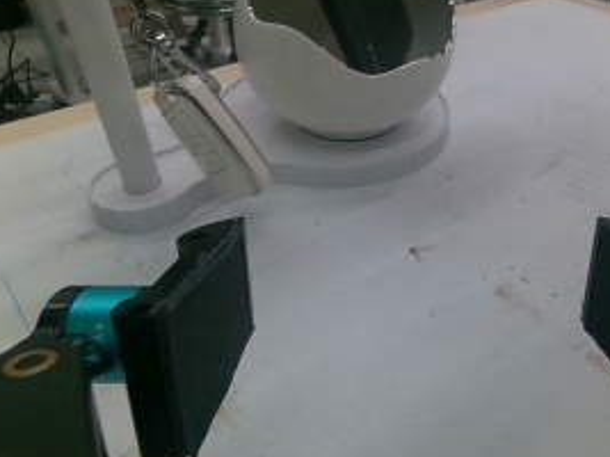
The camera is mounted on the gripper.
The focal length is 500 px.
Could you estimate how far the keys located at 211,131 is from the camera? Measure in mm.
253 millimeters
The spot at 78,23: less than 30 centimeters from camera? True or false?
true
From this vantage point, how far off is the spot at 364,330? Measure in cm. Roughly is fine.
22 centimeters
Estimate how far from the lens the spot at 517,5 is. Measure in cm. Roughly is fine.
59 centimeters
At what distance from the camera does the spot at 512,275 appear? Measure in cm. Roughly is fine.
24 centimeters
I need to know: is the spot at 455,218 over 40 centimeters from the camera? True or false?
false
